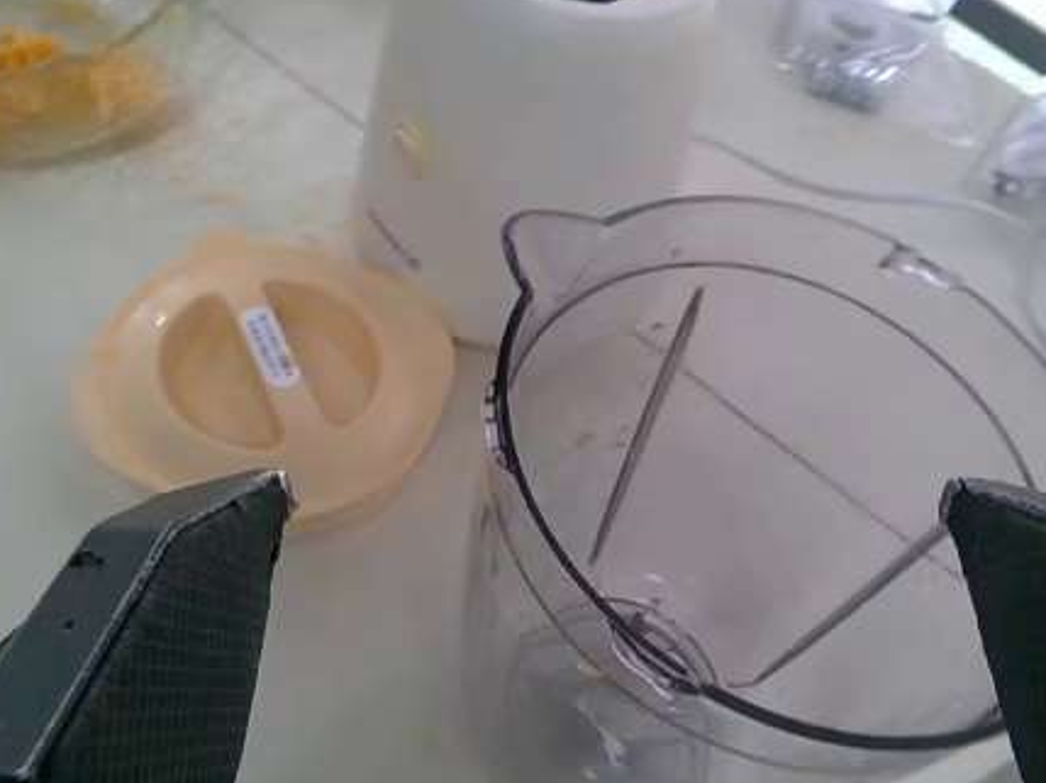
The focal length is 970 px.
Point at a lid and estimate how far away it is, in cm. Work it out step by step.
Position in the image: (257, 354)
Endpoints: (118, 312), (419, 451)
Apparent size = √((419 − 118)² + (451 − 312)²) = 332 px
True size ≈ 12.1 cm
Depth = focal length × true size ÷ apparent size = 970 × 12.1 ÷ 332 = 35.4 cm
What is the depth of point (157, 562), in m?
0.07
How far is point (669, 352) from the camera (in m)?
0.23
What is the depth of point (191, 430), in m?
0.33
